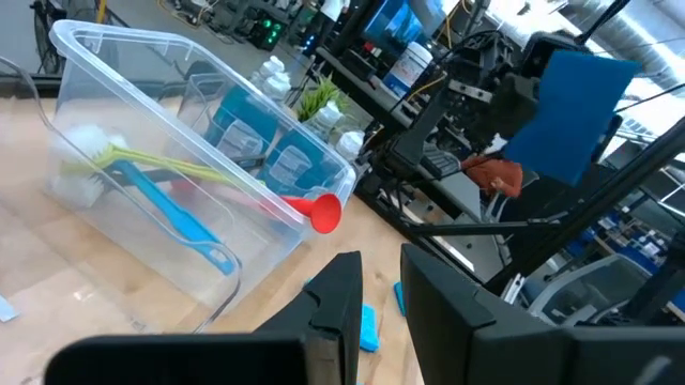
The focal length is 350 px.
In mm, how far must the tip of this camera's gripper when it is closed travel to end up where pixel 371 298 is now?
427

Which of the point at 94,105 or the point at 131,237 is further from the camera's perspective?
the point at 131,237

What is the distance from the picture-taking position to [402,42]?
1353 mm

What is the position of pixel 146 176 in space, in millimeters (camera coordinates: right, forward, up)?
(-159, 275, 15)

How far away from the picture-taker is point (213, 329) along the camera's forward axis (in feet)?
1.030

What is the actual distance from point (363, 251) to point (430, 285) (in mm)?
537

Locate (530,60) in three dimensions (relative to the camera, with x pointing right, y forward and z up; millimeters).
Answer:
(209, 389, 154)

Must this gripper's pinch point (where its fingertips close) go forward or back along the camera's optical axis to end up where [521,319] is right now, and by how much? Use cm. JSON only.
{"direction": "back", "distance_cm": 4.9}

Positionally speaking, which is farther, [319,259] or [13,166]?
[319,259]

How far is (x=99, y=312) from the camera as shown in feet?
0.862

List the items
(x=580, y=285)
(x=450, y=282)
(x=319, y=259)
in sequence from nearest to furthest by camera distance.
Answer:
1. (x=450, y=282)
2. (x=319, y=259)
3. (x=580, y=285)

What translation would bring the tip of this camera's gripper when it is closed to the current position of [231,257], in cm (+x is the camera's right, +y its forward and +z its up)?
(-10.2, 17.0, -3.0)

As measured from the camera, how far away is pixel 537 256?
0.720 m

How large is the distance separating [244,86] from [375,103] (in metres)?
0.798

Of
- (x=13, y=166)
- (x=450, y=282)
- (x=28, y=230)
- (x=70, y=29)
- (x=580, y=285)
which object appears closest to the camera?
(x=450, y=282)

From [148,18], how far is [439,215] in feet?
11.658

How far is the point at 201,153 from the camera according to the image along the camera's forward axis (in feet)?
0.799

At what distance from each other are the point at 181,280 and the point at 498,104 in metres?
0.358

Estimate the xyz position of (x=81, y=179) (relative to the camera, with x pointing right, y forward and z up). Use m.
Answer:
(-0.224, 0.292, 0.015)

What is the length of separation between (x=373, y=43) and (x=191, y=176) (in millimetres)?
1102

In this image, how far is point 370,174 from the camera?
786 mm

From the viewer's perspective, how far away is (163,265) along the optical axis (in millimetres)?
314

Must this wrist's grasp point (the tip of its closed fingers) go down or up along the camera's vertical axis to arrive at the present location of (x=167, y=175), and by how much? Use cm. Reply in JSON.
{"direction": "up", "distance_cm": 3.5}

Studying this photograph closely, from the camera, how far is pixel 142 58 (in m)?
0.338

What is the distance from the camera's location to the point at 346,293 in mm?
73

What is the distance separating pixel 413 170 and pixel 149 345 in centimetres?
74.0
